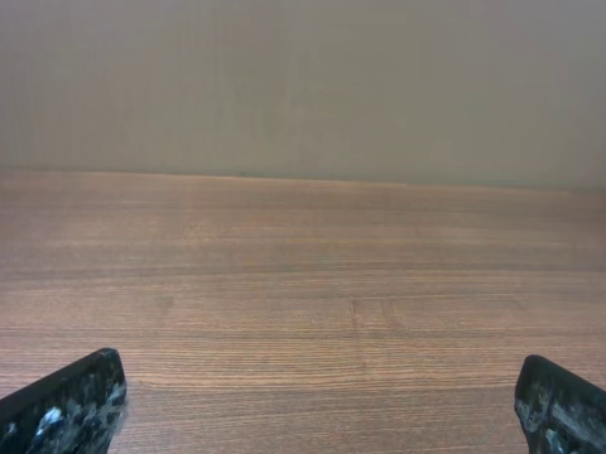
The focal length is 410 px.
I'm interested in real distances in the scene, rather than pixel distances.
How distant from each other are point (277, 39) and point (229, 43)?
6.3cm

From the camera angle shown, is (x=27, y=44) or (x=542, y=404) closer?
(x=542, y=404)

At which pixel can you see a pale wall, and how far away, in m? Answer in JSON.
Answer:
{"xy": [326, 76], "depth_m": 0.569}

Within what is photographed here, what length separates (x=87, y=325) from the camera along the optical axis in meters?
0.34

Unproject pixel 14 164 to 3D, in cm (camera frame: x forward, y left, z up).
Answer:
(60.4, 41.1, 8.9)

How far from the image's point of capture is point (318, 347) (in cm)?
33.1

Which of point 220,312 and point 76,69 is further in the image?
point 76,69

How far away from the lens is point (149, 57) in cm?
54.6

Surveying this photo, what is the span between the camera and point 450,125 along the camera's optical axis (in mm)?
612

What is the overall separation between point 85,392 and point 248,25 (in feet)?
1.77

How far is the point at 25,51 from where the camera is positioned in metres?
0.53

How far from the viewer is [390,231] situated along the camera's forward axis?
501mm

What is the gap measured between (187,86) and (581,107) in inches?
23.25

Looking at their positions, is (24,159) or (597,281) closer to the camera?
(597,281)

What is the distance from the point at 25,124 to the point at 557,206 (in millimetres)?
775

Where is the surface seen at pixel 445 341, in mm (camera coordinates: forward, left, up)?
(343, -122, -98)

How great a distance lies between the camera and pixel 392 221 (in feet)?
1.72

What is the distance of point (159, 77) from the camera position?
559 millimetres
